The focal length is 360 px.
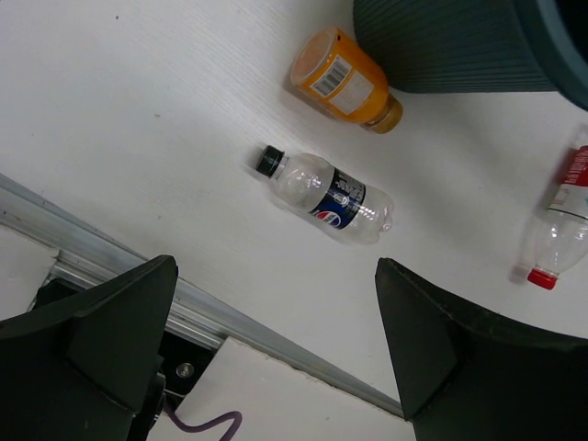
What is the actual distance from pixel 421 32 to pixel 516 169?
294mm

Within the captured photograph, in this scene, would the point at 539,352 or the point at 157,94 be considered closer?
the point at 539,352

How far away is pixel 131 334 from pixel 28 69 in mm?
342

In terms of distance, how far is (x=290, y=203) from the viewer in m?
0.387

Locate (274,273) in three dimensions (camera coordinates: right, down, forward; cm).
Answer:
(-1.5, 5.9, 43.6)

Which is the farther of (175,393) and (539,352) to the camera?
(175,393)

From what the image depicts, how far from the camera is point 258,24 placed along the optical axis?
1.184 feet

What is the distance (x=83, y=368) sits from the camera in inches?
3.30

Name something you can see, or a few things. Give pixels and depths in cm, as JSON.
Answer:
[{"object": "orange bottle", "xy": [344, 81], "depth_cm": 32.6}, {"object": "dark-label bottle", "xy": [329, 197], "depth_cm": 36.6}, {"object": "red-label bottle", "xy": [562, 216], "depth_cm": 46.5}]

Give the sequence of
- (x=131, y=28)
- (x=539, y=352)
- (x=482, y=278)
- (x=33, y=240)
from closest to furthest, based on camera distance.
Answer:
(x=539, y=352)
(x=131, y=28)
(x=33, y=240)
(x=482, y=278)

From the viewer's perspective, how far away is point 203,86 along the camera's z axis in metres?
0.366

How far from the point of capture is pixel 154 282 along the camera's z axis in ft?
0.416

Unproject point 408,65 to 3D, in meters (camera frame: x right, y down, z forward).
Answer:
(0.109, -0.143, 0.322)

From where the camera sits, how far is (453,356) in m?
0.080

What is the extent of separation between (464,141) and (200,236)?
1.115ft

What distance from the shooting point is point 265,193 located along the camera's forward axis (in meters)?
0.408

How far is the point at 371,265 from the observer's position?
462 mm

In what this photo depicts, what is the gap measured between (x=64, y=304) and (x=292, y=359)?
420mm
